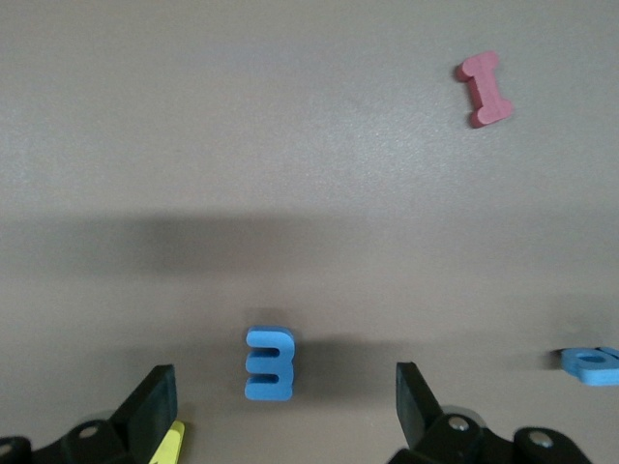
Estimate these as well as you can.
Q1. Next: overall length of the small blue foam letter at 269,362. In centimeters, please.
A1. approx. 3.7 cm

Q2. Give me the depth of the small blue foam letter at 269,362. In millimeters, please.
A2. approx. 184 mm

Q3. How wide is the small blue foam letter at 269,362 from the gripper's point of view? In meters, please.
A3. approx. 0.022 m

